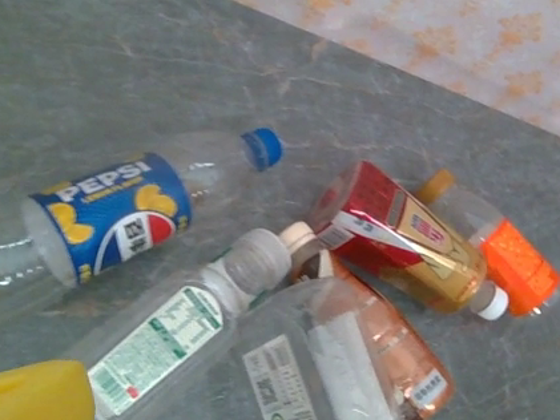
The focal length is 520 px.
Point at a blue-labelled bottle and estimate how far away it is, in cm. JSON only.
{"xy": [1, 261], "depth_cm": 25.8}
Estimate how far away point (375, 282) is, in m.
0.442
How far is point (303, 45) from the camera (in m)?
0.523
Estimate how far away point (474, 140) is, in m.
0.609
